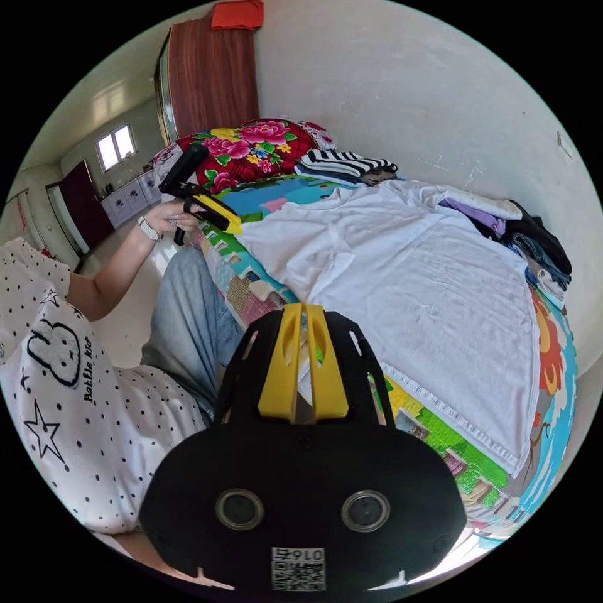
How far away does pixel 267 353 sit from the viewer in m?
0.080

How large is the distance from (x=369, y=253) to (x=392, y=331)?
17.0cm

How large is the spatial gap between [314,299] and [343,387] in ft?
0.622

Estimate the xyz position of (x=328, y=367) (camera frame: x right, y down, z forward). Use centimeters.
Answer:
(1.1, 2.7, 7.5)

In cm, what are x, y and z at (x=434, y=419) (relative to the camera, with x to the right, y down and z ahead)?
(14.6, 12.6, 14.0)

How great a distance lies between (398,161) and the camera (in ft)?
2.327

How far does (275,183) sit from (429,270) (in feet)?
2.339

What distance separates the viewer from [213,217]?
271 millimetres

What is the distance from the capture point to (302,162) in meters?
0.695

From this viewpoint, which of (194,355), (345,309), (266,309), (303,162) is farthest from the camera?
(303,162)

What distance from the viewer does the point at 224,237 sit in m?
0.411

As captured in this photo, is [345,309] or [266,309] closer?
[345,309]

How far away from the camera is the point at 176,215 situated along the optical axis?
26.2 centimetres

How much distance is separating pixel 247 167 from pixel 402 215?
2.243 ft

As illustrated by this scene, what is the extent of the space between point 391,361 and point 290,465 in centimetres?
18.6

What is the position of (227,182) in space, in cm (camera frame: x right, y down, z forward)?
(-32.7, -53.2, 60.8)

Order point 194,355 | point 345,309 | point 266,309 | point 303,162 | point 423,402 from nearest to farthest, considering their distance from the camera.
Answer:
point 423,402 < point 345,309 < point 266,309 < point 194,355 < point 303,162

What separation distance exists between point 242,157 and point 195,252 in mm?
541

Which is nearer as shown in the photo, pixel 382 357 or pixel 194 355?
pixel 382 357

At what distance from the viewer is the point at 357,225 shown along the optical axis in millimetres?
393

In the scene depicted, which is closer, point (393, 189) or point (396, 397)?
point (396, 397)

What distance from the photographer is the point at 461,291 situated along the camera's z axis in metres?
0.255

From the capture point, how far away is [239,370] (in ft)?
0.236
